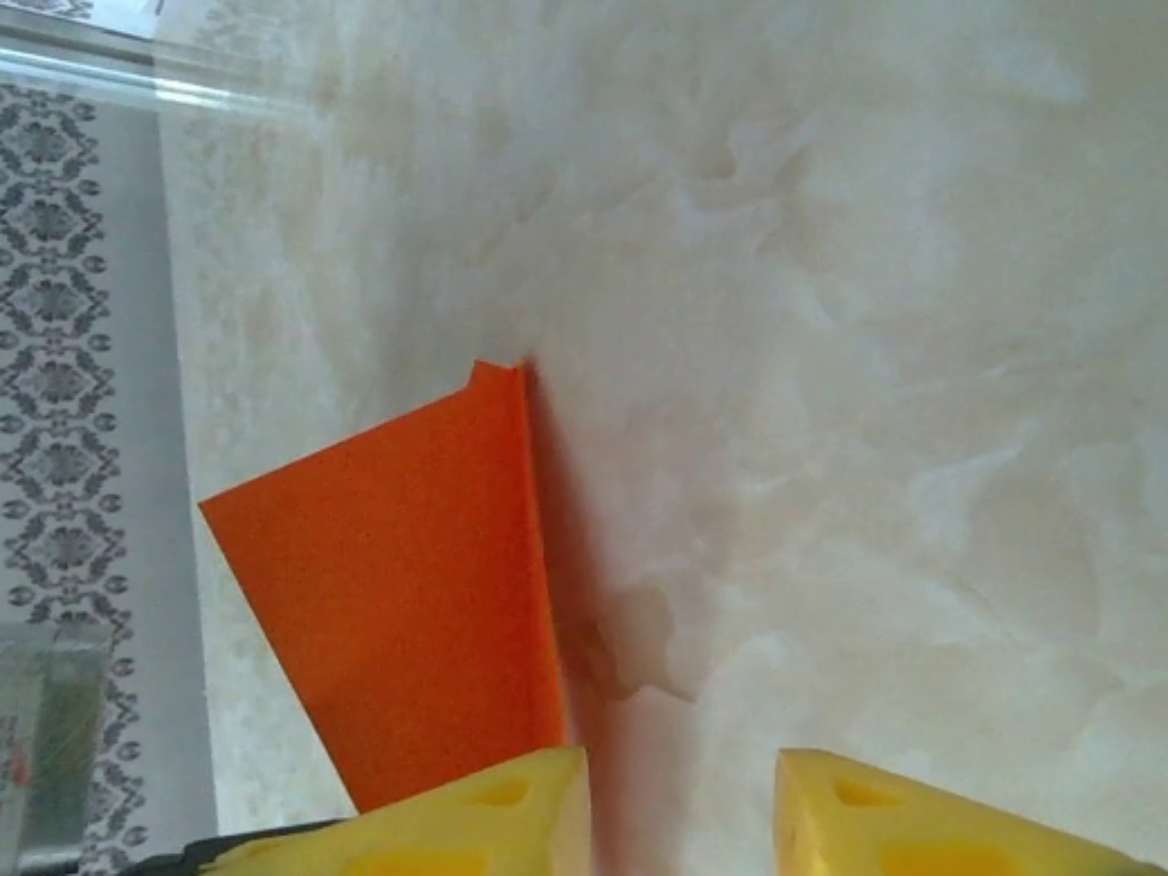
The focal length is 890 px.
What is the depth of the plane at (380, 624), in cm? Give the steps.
Real span ≈ 7.1 cm
Opposite edges: (285, 672), (544, 542)
Span in pixels = √((544 − 285)² + (672 − 542)²) = 290 px
Distance from the camera = focal length × real span ÷ span in pixels = 890 × 7.1 ÷ 290 = 21.8 cm
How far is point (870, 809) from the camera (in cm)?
7.5
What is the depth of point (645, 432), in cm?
20.1
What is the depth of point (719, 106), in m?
0.177
